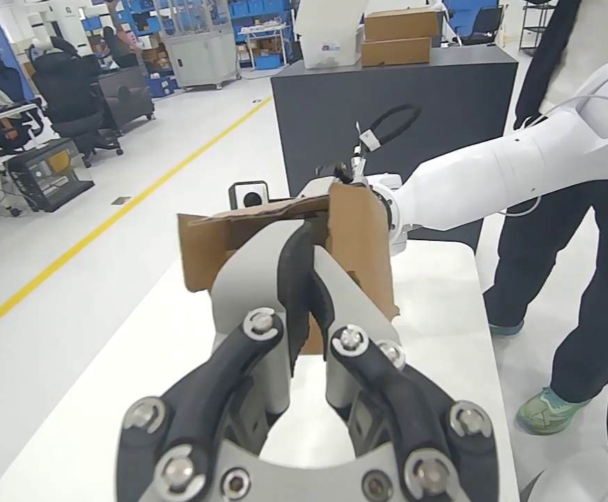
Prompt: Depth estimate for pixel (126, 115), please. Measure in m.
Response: 3.934 meters

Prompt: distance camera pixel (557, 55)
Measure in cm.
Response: 62.7 centimeters

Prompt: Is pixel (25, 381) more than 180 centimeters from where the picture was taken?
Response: nope

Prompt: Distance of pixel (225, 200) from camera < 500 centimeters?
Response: yep

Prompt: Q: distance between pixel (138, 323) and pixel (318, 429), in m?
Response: 0.367 meters

